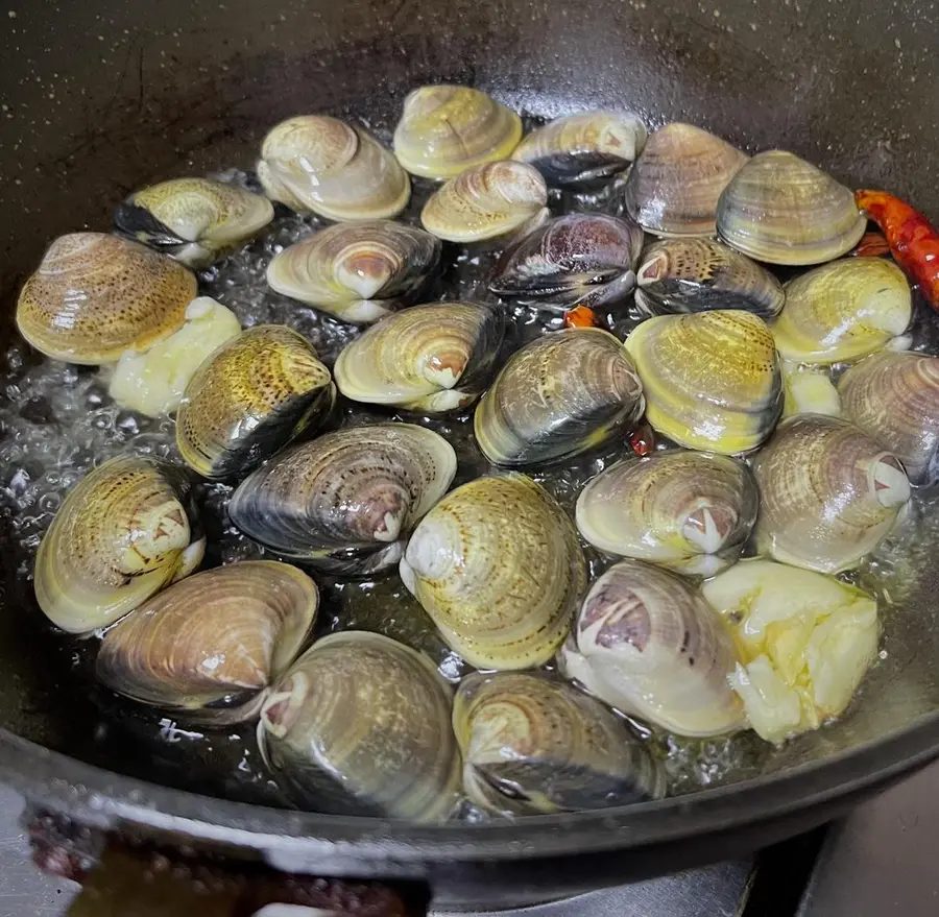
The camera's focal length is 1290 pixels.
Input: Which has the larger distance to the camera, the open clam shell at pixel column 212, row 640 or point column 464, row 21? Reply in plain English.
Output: The more distant is point column 464, row 21.
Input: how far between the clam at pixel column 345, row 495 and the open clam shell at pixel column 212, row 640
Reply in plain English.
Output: Around 4 centimetres.
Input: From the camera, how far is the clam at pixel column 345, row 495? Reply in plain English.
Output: 28 centimetres.
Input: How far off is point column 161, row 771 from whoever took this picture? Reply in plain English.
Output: Around 27 centimetres.
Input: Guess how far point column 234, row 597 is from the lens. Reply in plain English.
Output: I'd say 27 centimetres.
